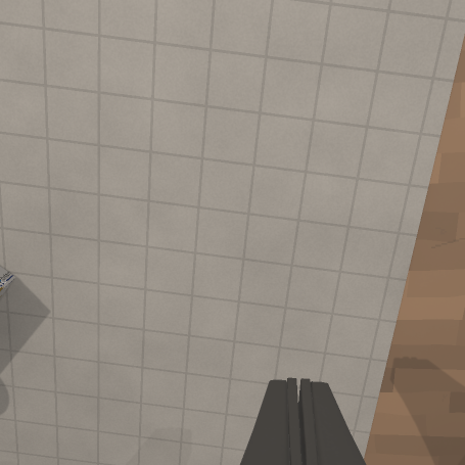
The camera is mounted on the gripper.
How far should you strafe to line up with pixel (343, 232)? Right 2.1 centimeters.
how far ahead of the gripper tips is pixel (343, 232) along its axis Around 8.2 centimeters.
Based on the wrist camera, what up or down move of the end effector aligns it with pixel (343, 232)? Up 0.6 centimeters.
